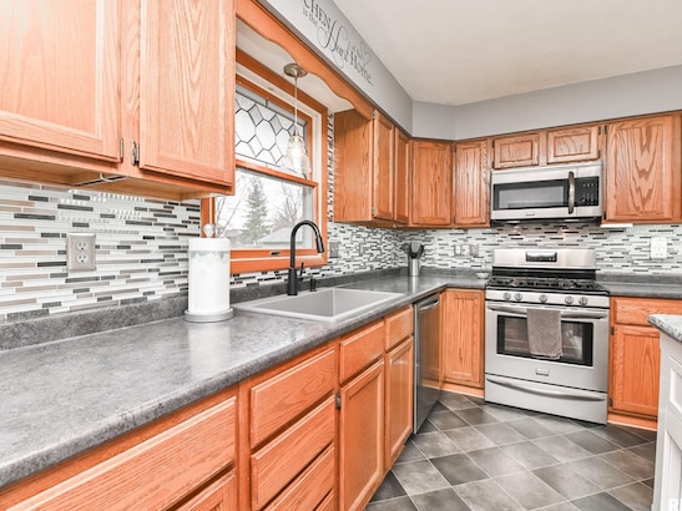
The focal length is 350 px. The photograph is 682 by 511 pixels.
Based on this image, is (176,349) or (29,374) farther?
(176,349)

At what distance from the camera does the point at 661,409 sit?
4.51 ft

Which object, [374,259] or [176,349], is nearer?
[176,349]

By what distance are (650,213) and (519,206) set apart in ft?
2.80

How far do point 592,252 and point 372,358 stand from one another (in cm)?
246

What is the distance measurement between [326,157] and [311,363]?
5.36ft

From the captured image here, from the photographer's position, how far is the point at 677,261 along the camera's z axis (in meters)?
2.83

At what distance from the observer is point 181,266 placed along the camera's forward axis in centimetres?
144

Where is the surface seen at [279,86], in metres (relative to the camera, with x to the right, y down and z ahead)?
(-0.35, -0.96, 1.99)

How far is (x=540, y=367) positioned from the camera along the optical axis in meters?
2.58

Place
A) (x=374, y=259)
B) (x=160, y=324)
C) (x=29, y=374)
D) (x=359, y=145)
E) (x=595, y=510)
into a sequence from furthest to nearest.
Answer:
1. (x=374, y=259)
2. (x=359, y=145)
3. (x=595, y=510)
4. (x=160, y=324)
5. (x=29, y=374)

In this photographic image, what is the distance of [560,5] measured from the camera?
1.97m

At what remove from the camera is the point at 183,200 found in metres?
1.41

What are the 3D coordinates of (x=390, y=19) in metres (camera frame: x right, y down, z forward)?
(0.28, -1.37, 2.05)

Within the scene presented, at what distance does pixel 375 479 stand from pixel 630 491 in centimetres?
126

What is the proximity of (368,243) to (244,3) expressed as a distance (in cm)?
200

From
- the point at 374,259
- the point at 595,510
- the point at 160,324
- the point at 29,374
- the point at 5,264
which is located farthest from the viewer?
the point at 374,259

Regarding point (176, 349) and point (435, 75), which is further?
point (435, 75)

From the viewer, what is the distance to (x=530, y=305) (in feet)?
8.55

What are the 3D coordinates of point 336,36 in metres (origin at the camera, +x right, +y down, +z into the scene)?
(-0.03, -1.16, 1.86)

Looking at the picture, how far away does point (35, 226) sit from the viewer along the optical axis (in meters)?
0.99

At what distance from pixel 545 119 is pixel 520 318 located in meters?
1.66

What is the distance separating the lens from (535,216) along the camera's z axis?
2.95 meters
